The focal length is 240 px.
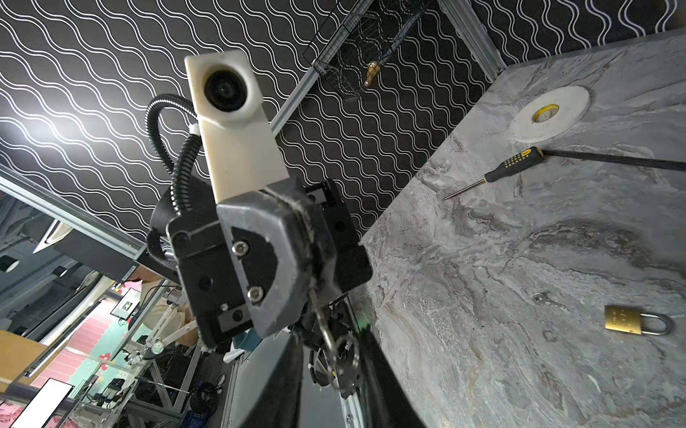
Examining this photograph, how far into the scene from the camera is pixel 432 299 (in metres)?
0.436

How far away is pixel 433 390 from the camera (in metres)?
0.355

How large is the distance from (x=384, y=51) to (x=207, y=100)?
641 millimetres

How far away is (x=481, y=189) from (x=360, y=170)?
33.9 centimetres

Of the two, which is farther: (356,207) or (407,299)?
(356,207)

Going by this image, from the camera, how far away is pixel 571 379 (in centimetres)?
25.8

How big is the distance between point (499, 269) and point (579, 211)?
12.7 centimetres

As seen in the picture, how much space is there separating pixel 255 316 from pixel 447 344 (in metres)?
0.375

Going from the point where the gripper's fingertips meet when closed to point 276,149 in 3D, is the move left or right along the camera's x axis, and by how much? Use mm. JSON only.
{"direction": "left", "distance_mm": 33}

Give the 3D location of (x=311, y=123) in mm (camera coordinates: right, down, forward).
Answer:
(-55, -219, 666)

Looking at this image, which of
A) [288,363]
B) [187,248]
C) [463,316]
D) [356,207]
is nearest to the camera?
[288,363]

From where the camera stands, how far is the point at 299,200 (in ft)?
0.213

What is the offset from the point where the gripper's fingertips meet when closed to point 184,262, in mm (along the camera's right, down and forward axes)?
(-73, -24, 28)

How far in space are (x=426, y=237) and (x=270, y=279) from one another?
0.487m

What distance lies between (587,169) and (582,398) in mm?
292

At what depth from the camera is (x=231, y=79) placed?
0.130m

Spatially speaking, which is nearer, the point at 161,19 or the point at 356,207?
the point at 161,19

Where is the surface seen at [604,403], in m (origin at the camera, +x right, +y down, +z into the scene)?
(0.267, 0.179, 0.234)

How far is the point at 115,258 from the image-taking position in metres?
0.772

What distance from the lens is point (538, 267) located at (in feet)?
1.106

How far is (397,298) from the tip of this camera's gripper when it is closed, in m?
0.449

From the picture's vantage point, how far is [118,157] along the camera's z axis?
594mm

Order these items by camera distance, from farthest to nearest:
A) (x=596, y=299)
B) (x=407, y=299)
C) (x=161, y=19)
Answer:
(x=161, y=19)
(x=407, y=299)
(x=596, y=299)

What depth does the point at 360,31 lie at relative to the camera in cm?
61.8

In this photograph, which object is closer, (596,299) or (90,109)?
(596,299)

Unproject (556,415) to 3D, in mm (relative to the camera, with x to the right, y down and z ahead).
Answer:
(238, 205, 253)

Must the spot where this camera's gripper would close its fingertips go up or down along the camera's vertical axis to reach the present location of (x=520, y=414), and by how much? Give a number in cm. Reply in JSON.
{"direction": "down", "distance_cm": 17.0}
